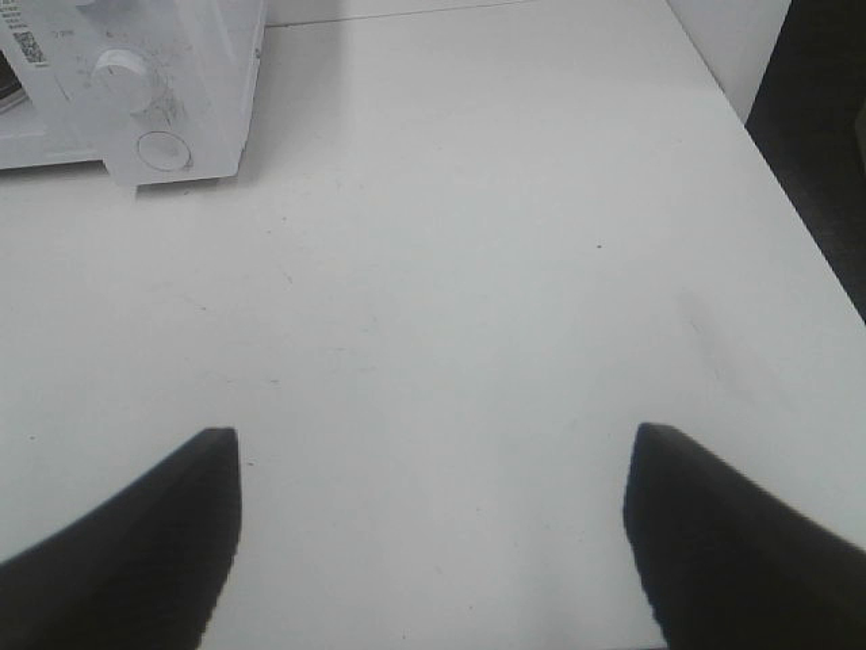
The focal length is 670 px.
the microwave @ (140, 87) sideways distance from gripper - Left by 7.0 in
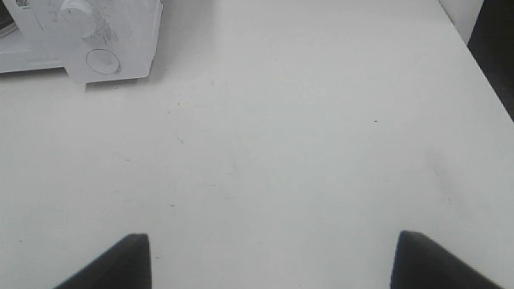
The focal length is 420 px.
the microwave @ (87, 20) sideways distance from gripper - Left by 7.1 in
